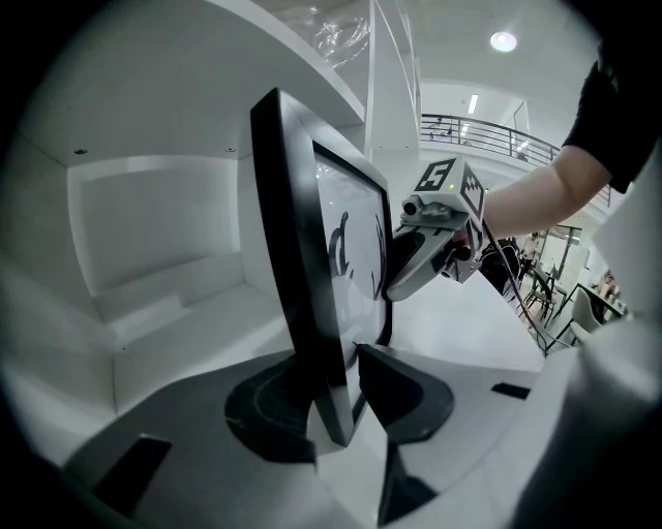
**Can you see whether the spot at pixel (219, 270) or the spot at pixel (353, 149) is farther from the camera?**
the spot at pixel (219, 270)

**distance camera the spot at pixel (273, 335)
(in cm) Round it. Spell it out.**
eighteen centimetres

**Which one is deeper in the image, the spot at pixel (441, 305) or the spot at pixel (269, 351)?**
the spot at pixel (441, 305)

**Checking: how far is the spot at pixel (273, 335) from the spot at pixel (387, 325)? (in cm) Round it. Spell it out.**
fourteen centimetres

